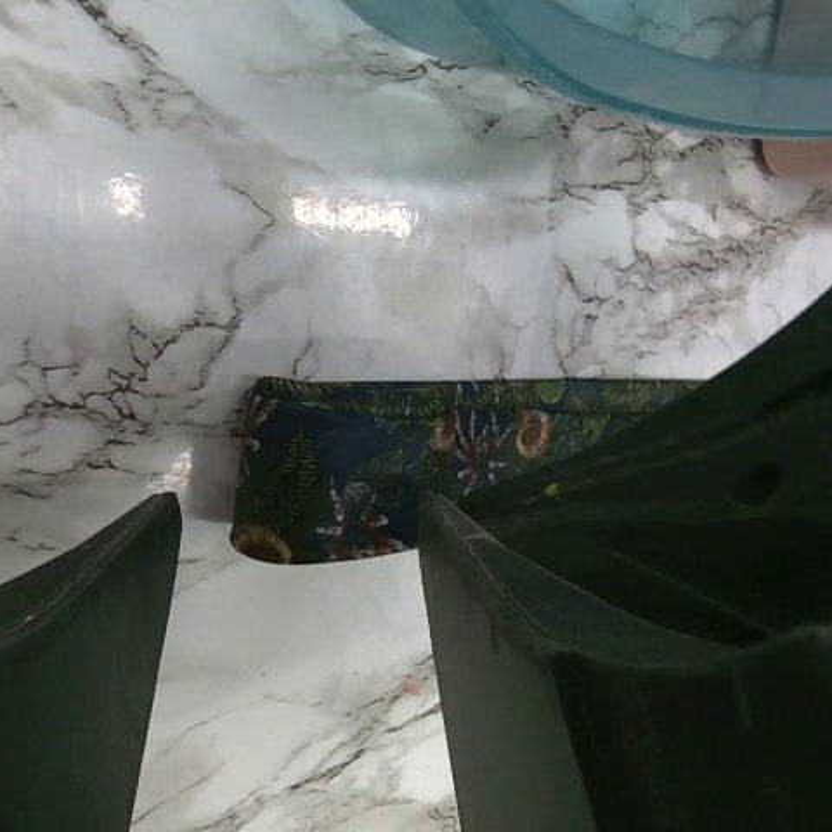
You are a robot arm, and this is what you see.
From the fingertips, the distance to the leaf-patterned cloth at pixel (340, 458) comes to 2.8 centimetres.
To line up with the translucent teal plastic bin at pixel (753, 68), the gripper must shift right.
For the fingertips to be even with the translucent teal plastic bin, the arm must advance 7.2 centimetres.
